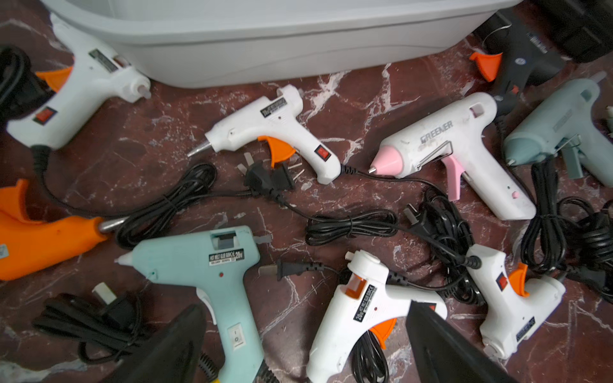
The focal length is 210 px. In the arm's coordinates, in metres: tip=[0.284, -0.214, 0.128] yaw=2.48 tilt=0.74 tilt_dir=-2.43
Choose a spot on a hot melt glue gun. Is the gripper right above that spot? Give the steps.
Hot melt glue gun: pixel (101, 77)
Spot straight below the gripper: (284, 278)
Offset right in the image ≈ -0.174 m
Offset up in the image ≈ 0.168 m
Image right, in the arm's axes = (cos(yaw), sin(yaw)) = (cos(2.48), sin(2.48)) = (-0.789, 0.614)
Image up, in the arm's axes = (-sin(yaw), cos(yaw)) = (-0.614, -0.789)
Move = offset right × image right + offset up × image up = -0.174 × (-0.789, 0.614) + 0.168 × (-0.614, -0.789) = (0.034, -0.239) m
Target = tip + move = (0.284, -0.214) + (0.034, -0.239) = (0.318, -0.453) m
Distance to move = √(0.034² + (-0.239)²) = 0.241 m
Lined up (within 0.02 m)? 0.241 ≥ 0.02, so no
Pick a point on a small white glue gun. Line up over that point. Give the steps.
Small white glue gun: pixel (522, 302)
Spot straight below the gripper: (284, 278)
Offset right in the image ≈ 0.225 m
Offset up in the image ≈ -0.021 m
Image right, in the arm's axes = (cos(yaw), sin(yaw)) = (cos(2.48), sin(2.48)) = (-0.789, 0.614)
Image up, in the arm's axes = (-sin(yaw), cos(yaw)) = (-0.614, -0.789)
Move = offset right × image right + offset up × image up = 0.225 × (-0.789, 0.614) + (-0.021) × (-0.614, -0.789) = (-0.165, 0.155) m
Target = tip + move = (0.284, -0.214) + (-0.165, 0.155) = (0.119, -0.059) m
Distance to move = √((-0.165)² + 0.155²) = 0.226 m
Lined up already (within 0.02 m)? 0.226 ≥ 0.02, so no
